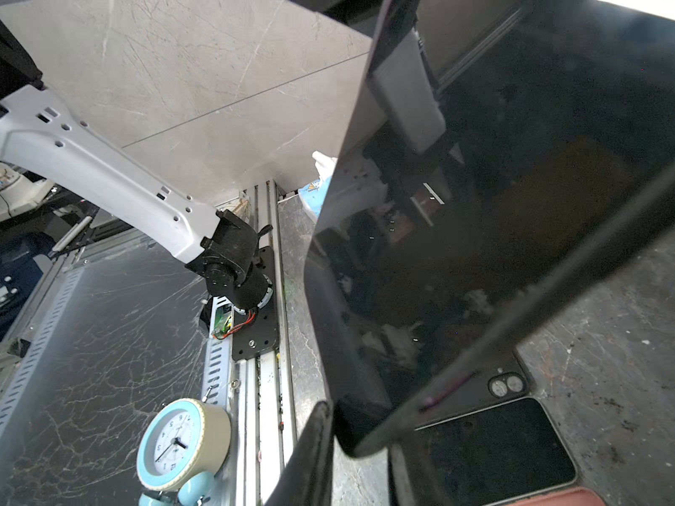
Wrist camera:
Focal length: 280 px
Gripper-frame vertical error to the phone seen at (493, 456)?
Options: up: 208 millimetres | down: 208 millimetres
down: 208 millimetres

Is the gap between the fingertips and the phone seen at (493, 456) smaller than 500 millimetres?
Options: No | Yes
Yes

